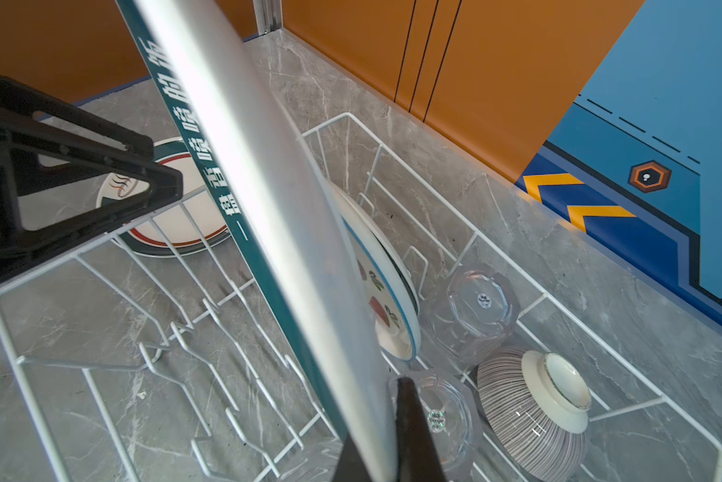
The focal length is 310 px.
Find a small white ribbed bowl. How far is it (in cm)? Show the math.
Pixel: (532, 388)
Edges: (498, 438), (582, 378)
Span in pixels = sqrt((582 - 498)^2 + (438 - 378)^2) = 103 px
Actual span ≈ 9.6 cm
Depth = focal length * actual span / span in pixels = 310 * 9.6 / 103 = 28.9 cm
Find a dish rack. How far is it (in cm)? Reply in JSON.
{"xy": [188, 317], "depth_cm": 33.3}
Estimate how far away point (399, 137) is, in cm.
54.3
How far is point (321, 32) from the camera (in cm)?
64.5
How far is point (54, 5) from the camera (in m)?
0.43
